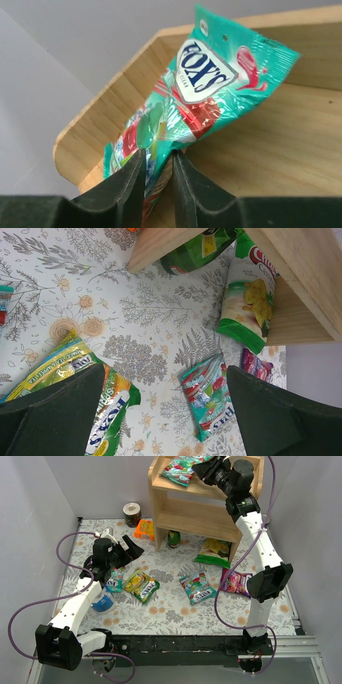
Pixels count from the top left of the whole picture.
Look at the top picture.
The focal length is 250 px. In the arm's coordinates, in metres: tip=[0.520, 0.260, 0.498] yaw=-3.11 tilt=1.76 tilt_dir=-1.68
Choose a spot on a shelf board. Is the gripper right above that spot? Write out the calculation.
Shelf board: at (287, 138)
Spot straight below the gripper: (196, 192)
Error right in the picture ≈ 0.067 m
Error up in the picture ≈ 0.009 m
Picture right, in the arm's axes = (cos(yaw), sin(yaw)) = (cos(-3.11), sin(-3.11)) = (-1.000, -0.032)
Picture up, in the arm's axes = (-sin(yaw), cos(yaw)) = (0.032, -1.000)
Move = error right * picture right + error up * picture up = 0.067 * (-1.000, -0.032) + 0.009 * (0.032, -1.000) = (-0.067, -0.011) m
New position = tip + move = (0.520, 0.260) + (-0.067, -0.011) = (0.453, 0.249) m
Length of the move = sqrt((-0.067)^2 + (-0.011)^2) = 0.068 m
Lined up (within 0.02 m)? 0.068 >= 0.02, so no
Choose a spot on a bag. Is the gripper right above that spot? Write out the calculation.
Bag: at (206, 91)
Spot straight below the gripper: (196, 192)
Error right in the picture ≈ 0.043 m
Error up in the picture ≈ 0.004 m
Picture right, in the arm's axes = (cos(yaw), sin(yaw)) = (cos(-3.11), sin(-3.11)) = (-1.000, -0.032)
Picture up, in the arm's axes = (-sin(yaw), cos(yaw)) = (0.032, -1.000)
Move = error right * picture right + error up * picture up = 0.043 * (-1.000, -0.032) + 0.004 * (0.032, -1.000) = (-0.043, -0.005) m
New position = tip + move = (0.520, 0.260) + (-0.043, -0.005) = (0.477, 0.255) m
Length of the move = sqrt((-0.043)^2 + (-0.005)^2) = 0.043 m
Lined up (within 0.02 m)? 0.043 >= 0.02, so no
